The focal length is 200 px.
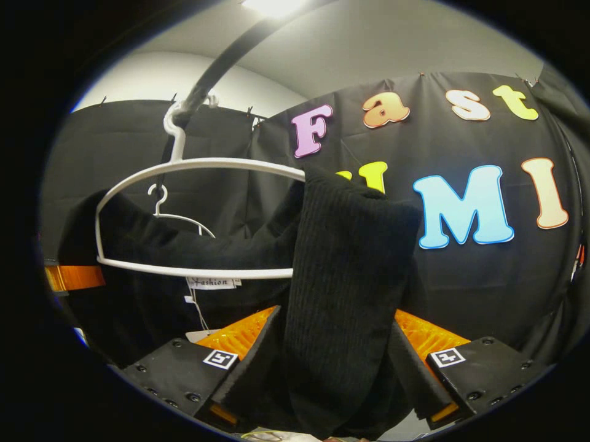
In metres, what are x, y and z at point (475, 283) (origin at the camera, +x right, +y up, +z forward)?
(0.587, -0.240, 0.415)

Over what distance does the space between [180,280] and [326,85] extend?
3268 millimetres

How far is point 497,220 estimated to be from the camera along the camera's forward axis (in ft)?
1.262

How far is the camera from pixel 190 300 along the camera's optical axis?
15.8 centimetres

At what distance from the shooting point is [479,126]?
0.418 metres

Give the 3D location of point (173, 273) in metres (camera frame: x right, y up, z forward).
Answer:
(-0.106, -0.048, 0.139)

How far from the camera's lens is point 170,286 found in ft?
0.519

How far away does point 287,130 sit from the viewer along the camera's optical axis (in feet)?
3.642

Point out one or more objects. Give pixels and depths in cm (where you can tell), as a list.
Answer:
- paper tag (200,334): 15.3 cm
- black knitted garment (348,294): 10.7 cm
- sewn label (209,282): 15.4 cm
- white hanger (194,166)
- bare hanger (158,212)

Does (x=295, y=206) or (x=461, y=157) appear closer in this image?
(x=295, y=206)

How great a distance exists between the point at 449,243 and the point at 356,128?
0.714 metres

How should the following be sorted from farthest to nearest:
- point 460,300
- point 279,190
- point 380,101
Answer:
point 279,190 → point 380,101 → point 460,300

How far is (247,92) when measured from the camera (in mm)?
2147

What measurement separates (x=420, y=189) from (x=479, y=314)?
0.579m

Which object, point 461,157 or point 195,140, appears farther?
point 195,140

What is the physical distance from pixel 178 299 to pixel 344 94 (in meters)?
1.185

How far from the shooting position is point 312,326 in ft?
0.339

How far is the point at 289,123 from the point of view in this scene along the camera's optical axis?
110.7 cm
